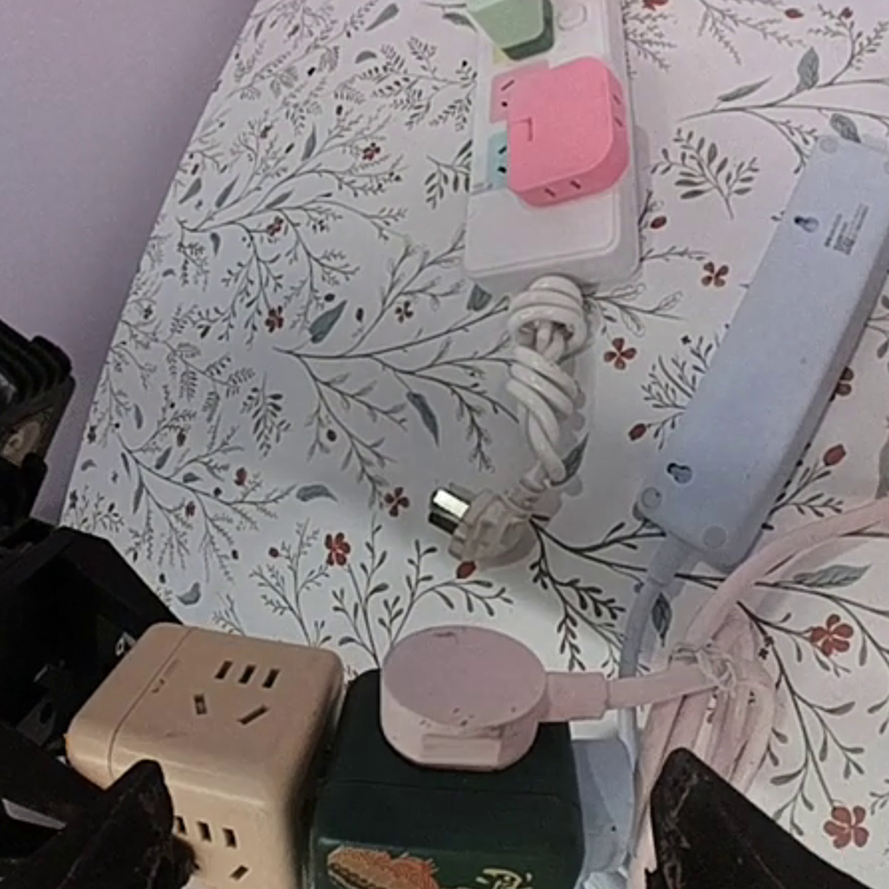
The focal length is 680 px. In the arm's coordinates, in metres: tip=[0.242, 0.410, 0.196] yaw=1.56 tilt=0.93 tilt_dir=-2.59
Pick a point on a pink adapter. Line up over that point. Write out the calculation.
Pink adapter: pixel (565, 114)
Spot straight below the gripper: (553, 753)
Offset right in the picture: about -0.001 m
Offset up in the picture: about 0.239 m
Picture right, in the arm's axes = (cos(yaw), sin(yaw)) = (cos(1.56), sin(1.56)) = (0.011, 1.000)
Picture up, in the arm's axes = (-sin(yaw), cos(yaw)) = (-1.000, 0.011)
Move = offset right * picture right + offset up * picture up = -0.001 * (0.011, 1.000) + 0.239 * (-1.000, 0.011) = (-0.239, 0.002) m
Goal = tip + move = (0.242, 0.410) + (-0.239, 0.002) = (0.003, 0.412) m
Distance to move = sqrt((-0.239)^2 + 0.002^2) = 0.239 m
Lined up before the move (within 0.02 m)? 0.239 >= 0.02, so no
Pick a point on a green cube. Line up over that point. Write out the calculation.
Green cube: pixel (420, 848)
Spot straight below the gripper: (553, 753)
Offset right in the picture: about -0.015 m
Offset up in the picture: about -0.016 m
Picture right, in the arm's axes = (cos(yaw), sin(yaw)) = (cos(1.56), sin(1.56)) = (0.011, 1.000)
Picture up, in the arm's axes = (-sin(yaw), cos(yaw)) = (-1.000, 0.011)
Move = offset right * picture right + offset up * picture up = -0.015 * (0.011, 1.000) + (-0.016) * (-1.000, 0.011) = (0.016, -0.015) m
Goal = tip + move = (0.242, 0.410) + (0.016, -0.015) = (0.258, 0.395) m
Distance to move = sqrt(0.016^2 + (-0.015)^2) = 0.022 m
Lined up before the move (within 0.02 m)? 0.022 >= 0.02, so no
